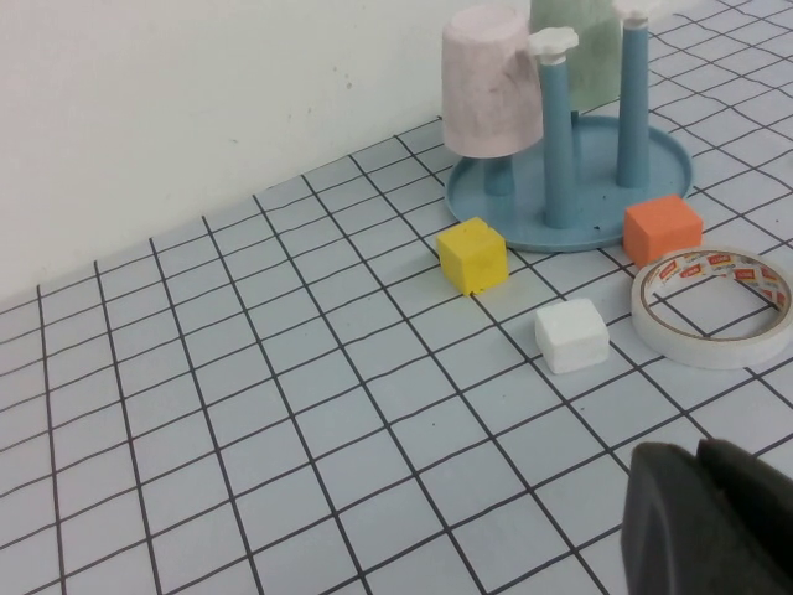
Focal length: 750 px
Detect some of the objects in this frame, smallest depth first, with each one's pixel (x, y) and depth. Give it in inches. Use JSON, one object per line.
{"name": "white cube", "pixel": [571, 335], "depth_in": 17.0}
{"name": "orange cube", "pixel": [654, 228], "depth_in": 18.9}
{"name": "tape roll", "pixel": [680, 267], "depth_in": 19.1}
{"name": "yellow cube", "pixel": [472, 254], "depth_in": 19.5}
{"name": "pink cup", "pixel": [492, 94], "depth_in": 20.4}
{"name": "light green cup", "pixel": [595, 63], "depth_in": 21.5}

